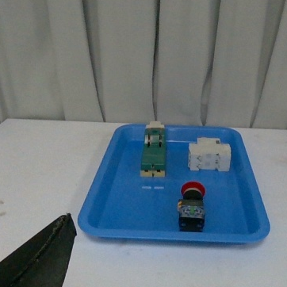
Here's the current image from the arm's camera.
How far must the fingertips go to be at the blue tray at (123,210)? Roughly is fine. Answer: 16 in
